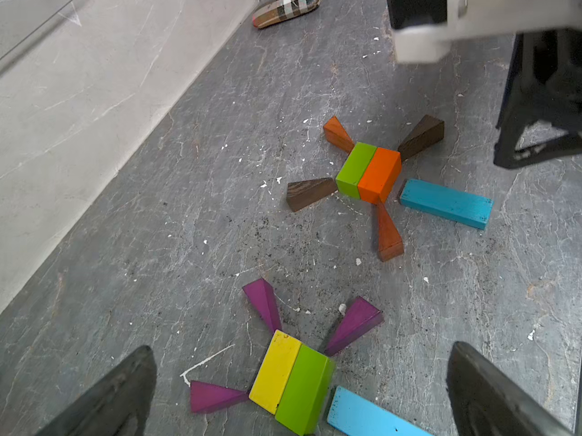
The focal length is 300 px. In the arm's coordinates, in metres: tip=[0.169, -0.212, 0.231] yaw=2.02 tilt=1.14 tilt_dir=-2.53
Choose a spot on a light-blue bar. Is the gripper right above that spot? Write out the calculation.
Light-blue bar: at (384, 432)
Where the gripper would land: (382, 408)
Error right in the image ~ 0.000 m
Error up in the image ~ -0.014 m
Image right, in the arm's axes = (cos(yaw), sin(yaw)) = (cos(2.02), sin(2.02)) = (-0.434, 0.901)
Image up, in the arm's axes = (-sin(yaw), cos(yaw)) = (-0.901, -0.434)
Move = error right * image right + error up * image up = 0.000 * (-0.434, 0.901) + (-0.014) * (-0.901, -0.434) = (0.013, 0.006) m
Target = tip + move = (0.169, -0.212) + (0.013, 0.006) = (0.182, -0.206) m
Distance to move = sqrt(0.013**2 + 0.006**2) = 0.014 m
Lined up (within 0.02 m)? 0.014 < 0.02, so yes
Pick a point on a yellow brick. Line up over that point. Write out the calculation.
Yellow brick: at (275, 373)
Where the gripper would land: (382, 408)
Error right in the image ~ -0.089 m
Error up in the image ~ 0.026 m
Image right, in the arm's axes = (cos(yaw), sin(yaw)) = (cos(2.02), sin(2.02)) = (-0.434, 0.901)
Image up, in the arm's axes = (-sin(yaw), cos(yaw)) = (-0.901, -0.434)
Move = error right * image right + error up * image up = -0.089 * (-0.434, 0.901) + 0.026 * (-0.901, -0.434) = (0.015, -0.091) m
Target = tip + move = (0.169, -0.212) + (0.015, -0.091) = (0.184, -0.303) m
Distance to move = sqrt(0.015**2 + (-0.091)**2) = 0.092 m
Already lined up (within 0.02 m)? 0.092 >= 0.02, so no
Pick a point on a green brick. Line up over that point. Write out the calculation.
Green brick: at (305, 396)
Where the gripper would land: (382, 408)
Error right in the image ~ -0.061 m
Error up in the image ~ 0.009 m
Image right, in the arm's axes = (cos(yaw), sin(yaw)) = (cos(2.02), sin(2.02)) = (-0.434, 0.901)
Image up, in the arm's axes = (-sin(yaw), cos(yaw)) = (-0.901, -0.434)
Move = error right * image right + error up * image up = -0.061 * (-0.434, 0.901) + 0.009 * (-0.901, -0.434) = (0.018, -0.059) m
Target = tip + move = (0.169, -0.212) + (0.018, -0.059) = (0.187, -0.271) m
Distance to move = sqrt(0.018**2 + (-0.059)**2) = 0.062 m
Already lined up (within 0.02 m)? 0.062 >= 0.02, so no
